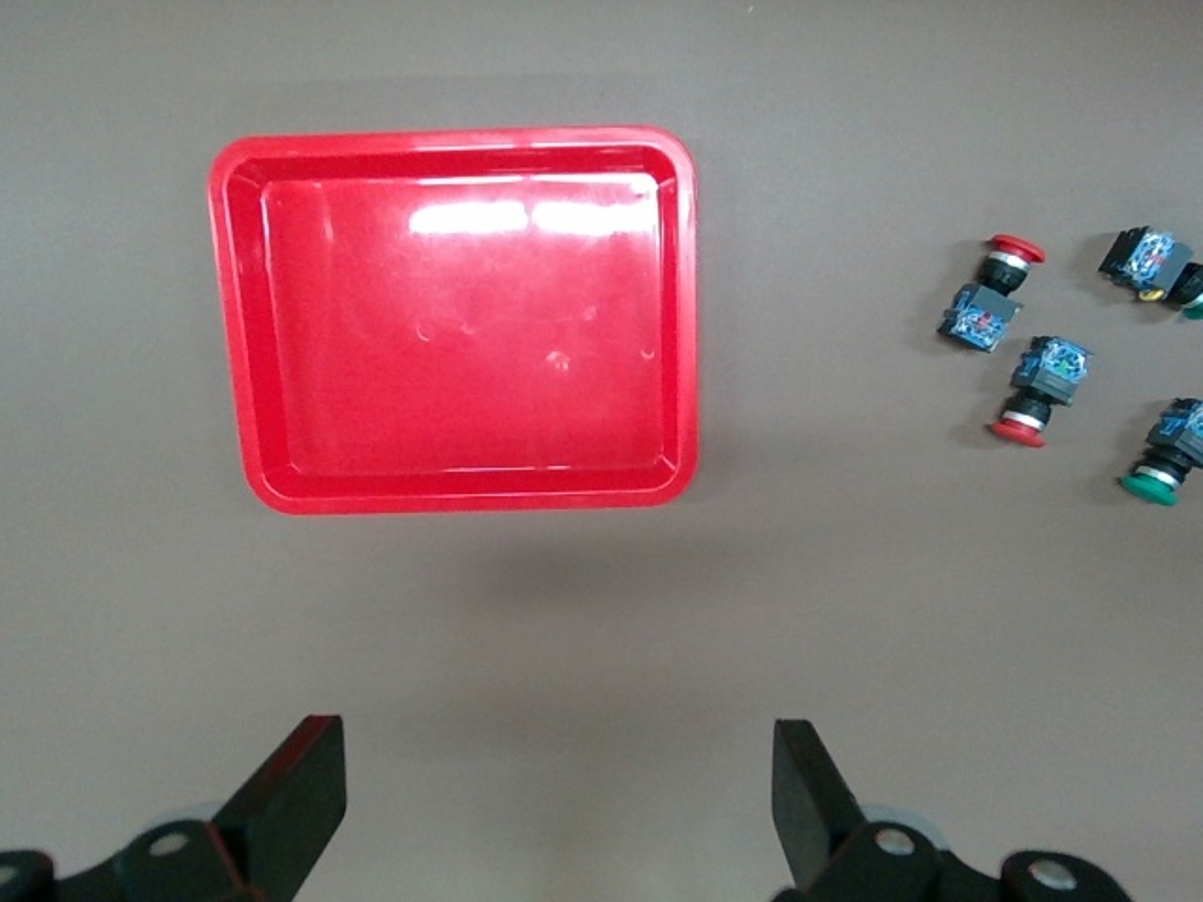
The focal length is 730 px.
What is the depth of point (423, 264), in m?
0.527
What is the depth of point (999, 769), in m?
0.620
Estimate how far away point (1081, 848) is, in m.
0.638
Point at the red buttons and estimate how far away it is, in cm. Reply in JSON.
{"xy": [987, 301], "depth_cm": 51.0}
